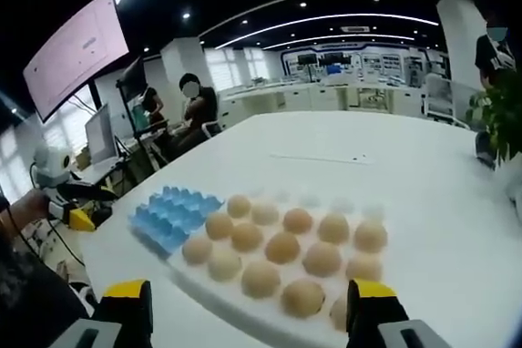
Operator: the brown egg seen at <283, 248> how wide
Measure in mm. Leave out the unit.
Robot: 44
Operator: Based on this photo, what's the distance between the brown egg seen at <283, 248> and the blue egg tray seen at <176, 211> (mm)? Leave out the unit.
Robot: 242
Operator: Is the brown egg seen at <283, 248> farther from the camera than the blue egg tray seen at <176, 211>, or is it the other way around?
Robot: blue egg tray
